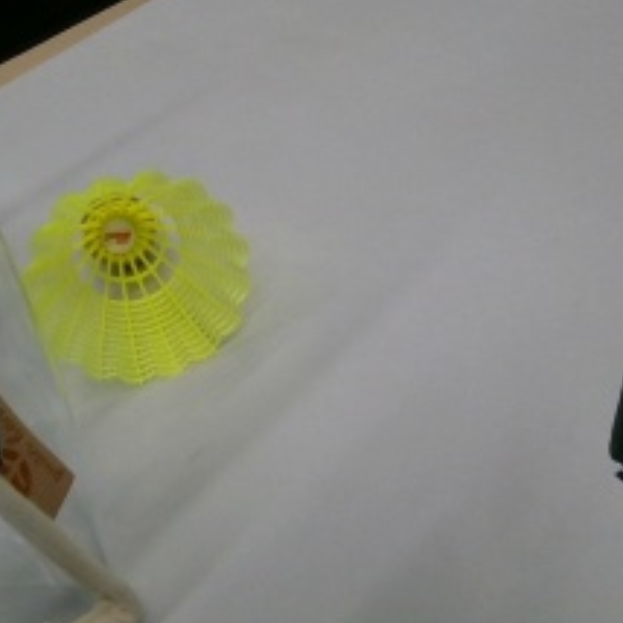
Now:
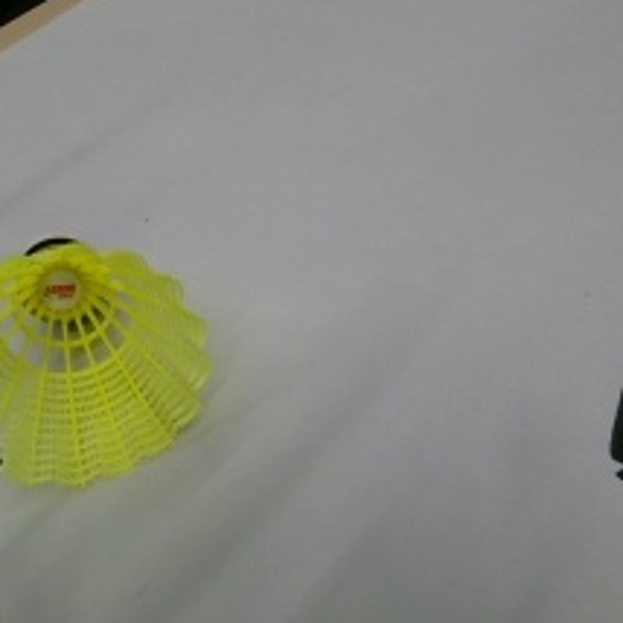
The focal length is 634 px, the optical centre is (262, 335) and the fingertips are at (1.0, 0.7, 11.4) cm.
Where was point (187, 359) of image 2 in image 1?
[230, 280]
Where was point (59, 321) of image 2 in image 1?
[116, 262]
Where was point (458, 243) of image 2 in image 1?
[454, 203]
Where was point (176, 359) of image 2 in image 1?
[219, 283]
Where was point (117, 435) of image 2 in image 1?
[169, 347]
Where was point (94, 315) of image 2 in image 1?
[146, 257]
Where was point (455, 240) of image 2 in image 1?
[452, 200]
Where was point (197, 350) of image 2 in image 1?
[239, 271]
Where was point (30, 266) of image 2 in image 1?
[93, 215]
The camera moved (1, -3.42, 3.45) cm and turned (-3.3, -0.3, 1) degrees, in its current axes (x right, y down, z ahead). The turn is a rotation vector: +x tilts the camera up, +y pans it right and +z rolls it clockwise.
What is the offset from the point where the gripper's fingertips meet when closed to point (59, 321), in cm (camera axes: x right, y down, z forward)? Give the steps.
In image 1: (116, 262)
Lens distortion: small
Without the rotation = (116, 262) rotated by (3.3, 0.3, -1) degrees = (117, 227)
Disparity in y = 227 - 321 = -94 px
Pixels from centre = 227 - 335 = -108 px
Depth = (focal length * move down - pixels from centre * move ahead) / disparity = (634 * (-3.42) - (-108) * 3.45) / (-94) = (-2168.28 - (-372.6)) / (-94) = -1795.68 / (-94) = 19.1 cm
Right of the camera = (x - centre x) * depth / focal length = (59 - 262) * 19.1 / 634 = -6.1 cm
Down from the camera = (y - centre y) * depth / focal length = (321 - 335) * 19.1 / 634 = -0.4 cm
Offset = (right, down, depth) - fingertips = (-6.1, -0.4, 19.1) - (1.0, 0.7, 11.4) = (-7.1, -1.1, 7.7) cm
Between the fingers? no
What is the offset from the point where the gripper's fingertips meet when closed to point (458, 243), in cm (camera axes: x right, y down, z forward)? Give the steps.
In image 1: (454, 203)
Lens distortion: small
Without the rotation = (454, 203) rotated by (3.3, 0.3, -1) degrees = (458, 161)
Disparity in y = 161 - 243 = -82 px
Pixels from centre = 161 - 335 = -174 px
Depth = (focal length * move down - pixels from centre * move ahead) / disparity = (634 * (-3.42) - (-174) * 3.45) / (-82) = (-2168.28 - (-600.3)) / (-82) = -1567.98 / (-82) = 19.1 cm
Right of the camera = (x - centre x) * depth / focal length = (458 - 262) * 19.1 / 634 = 5.9 cm
Down from the camera = (y - centre y) * depth / focal length = (243 - 335) * 19.1 / 634 = -2.8 cm
Offset = (right, down, depth) - fingertips = (5.9, -2.8, 19.1) - (1.0, 0.7, 11.4) = (4.9, -3.5, 7.7) cm
Between the fingers? no
